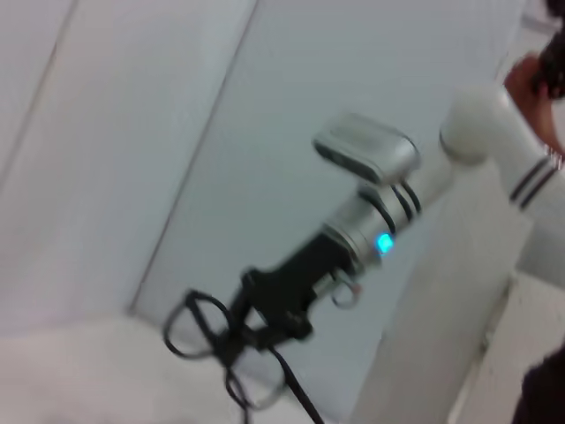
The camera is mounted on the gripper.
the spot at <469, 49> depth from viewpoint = 819mm
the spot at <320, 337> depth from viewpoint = 828mm
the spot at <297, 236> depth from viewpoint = 840mm
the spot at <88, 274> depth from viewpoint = 712mm
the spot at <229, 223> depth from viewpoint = 857mm
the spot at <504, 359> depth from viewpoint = 1780mm
